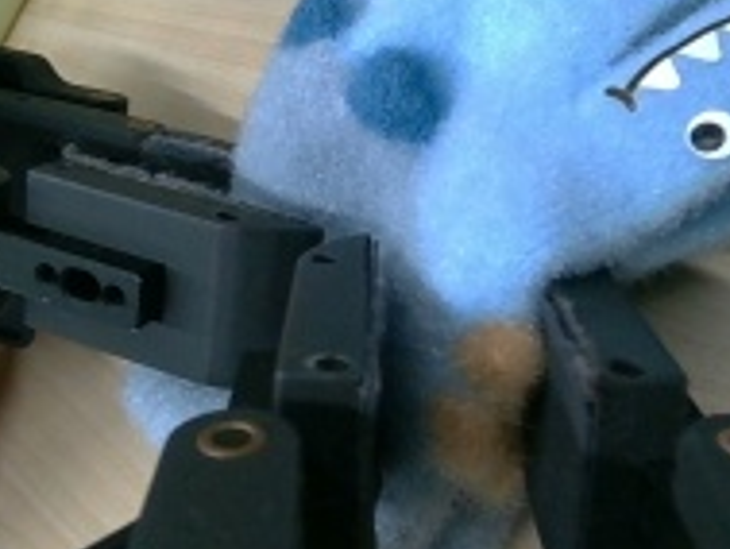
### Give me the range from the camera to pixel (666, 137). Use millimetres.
84 mm

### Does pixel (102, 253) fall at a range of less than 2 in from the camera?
nope

